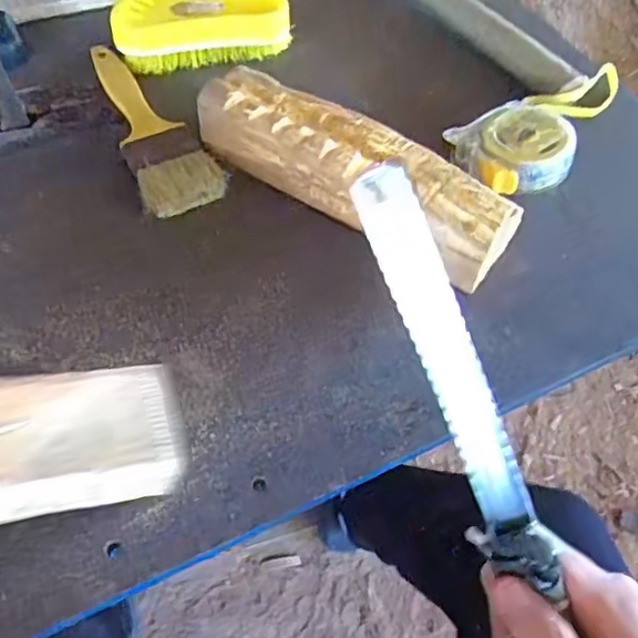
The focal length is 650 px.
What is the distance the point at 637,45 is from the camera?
69.98 inches

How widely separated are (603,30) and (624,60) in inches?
5.39

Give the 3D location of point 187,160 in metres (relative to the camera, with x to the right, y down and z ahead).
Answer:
(-0.083, -0.100, 0.410)

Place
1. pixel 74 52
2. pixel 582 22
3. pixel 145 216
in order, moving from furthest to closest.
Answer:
pixel 582 22 > pixel 74 52 > pixel 145 216

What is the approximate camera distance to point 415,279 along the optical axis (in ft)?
0.813

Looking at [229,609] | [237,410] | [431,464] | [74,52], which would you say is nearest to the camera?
[237,410]

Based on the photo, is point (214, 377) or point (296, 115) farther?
point (296, 115)

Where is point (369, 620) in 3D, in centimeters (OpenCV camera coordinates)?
(7.5, 45.1, 97.6)

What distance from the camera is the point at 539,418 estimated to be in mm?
1178

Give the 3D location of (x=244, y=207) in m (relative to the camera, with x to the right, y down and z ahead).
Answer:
(-0.047, -0.070, 0.409)

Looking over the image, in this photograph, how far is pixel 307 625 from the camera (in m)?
0.965

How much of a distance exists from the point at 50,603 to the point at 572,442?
104.3cm

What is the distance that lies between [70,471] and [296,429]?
10.9 centimetres

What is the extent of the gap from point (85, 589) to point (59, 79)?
0.350 metres

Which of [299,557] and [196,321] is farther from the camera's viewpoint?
[299,557]

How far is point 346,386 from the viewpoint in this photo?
0.342m

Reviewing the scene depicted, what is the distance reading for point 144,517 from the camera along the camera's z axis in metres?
0.298

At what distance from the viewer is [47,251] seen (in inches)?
14.97

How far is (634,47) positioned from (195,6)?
1.695m

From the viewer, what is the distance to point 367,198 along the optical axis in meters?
0.241

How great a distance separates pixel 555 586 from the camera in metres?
0.268

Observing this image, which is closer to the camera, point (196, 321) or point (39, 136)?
point (196, 321)

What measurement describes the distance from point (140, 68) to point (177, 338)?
0.751ft
